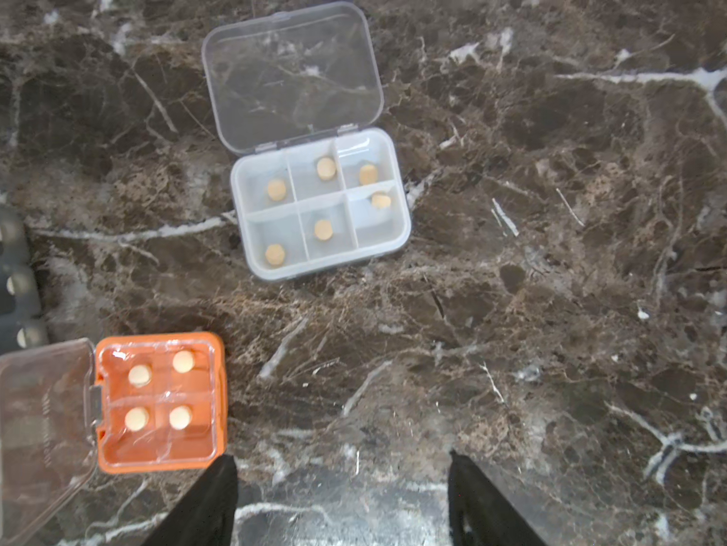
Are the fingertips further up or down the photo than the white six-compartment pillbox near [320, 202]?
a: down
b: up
a: down
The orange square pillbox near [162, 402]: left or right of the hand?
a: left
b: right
a: left
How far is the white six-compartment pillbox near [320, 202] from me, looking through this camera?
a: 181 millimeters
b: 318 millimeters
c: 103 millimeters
a: 181 millimeters
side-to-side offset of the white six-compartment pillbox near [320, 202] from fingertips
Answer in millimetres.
Left 11 millimeters.
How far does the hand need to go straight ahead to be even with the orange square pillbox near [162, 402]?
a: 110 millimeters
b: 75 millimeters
b: 75 millimeters
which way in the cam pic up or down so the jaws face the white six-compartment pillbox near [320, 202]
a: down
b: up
b: up
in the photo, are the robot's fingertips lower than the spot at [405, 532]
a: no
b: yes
a: no
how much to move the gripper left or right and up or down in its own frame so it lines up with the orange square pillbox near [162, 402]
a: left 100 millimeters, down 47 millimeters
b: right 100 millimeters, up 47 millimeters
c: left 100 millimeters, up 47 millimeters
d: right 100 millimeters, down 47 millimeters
a: left 100 millimeters, down 47 millimeters
